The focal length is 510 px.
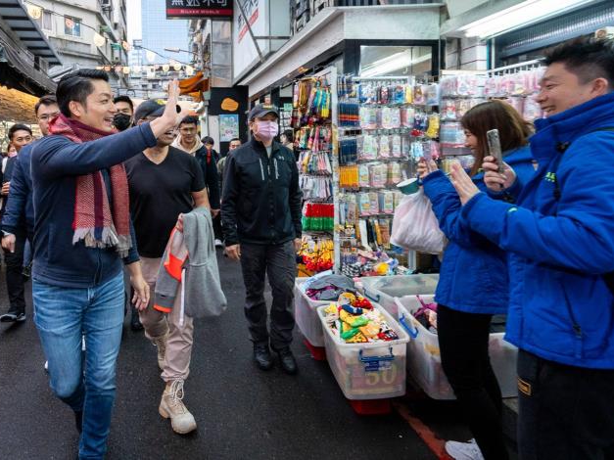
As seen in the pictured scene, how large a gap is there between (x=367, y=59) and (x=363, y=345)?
248 inches

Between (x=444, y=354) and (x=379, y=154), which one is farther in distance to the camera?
(x=379, y=154)

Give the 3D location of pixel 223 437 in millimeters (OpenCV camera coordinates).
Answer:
(-539, 1350, 3327)

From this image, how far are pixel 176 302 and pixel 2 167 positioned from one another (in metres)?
5.14

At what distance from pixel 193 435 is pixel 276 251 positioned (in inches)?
63.6

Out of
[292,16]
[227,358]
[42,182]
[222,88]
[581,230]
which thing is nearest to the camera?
[581,230]

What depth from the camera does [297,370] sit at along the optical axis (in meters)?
4.33

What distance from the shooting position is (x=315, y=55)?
9827mm

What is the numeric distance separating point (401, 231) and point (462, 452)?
4.44 ft

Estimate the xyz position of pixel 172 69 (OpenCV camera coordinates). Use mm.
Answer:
(-12062, -14405, 46223)

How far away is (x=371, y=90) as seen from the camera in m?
6.11

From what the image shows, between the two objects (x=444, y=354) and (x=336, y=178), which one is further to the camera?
(x=336, y=178)

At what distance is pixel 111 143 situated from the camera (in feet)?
7.32

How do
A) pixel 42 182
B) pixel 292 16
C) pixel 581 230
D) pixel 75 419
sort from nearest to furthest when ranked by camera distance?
pixel 581 230
pixel 42 182
pixel 75 419
pixel 292 16

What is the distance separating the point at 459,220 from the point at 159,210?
220cm

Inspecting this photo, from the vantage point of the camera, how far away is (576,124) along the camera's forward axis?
163 centimetres

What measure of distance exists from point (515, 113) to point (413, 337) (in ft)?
5.69

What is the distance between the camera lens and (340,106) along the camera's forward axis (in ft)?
19.3

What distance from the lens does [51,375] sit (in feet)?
8.71

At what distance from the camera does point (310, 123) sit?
6230 millimetres

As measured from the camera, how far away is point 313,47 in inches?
395

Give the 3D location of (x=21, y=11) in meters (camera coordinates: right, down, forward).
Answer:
(-7.85, -6.01, 14.18)
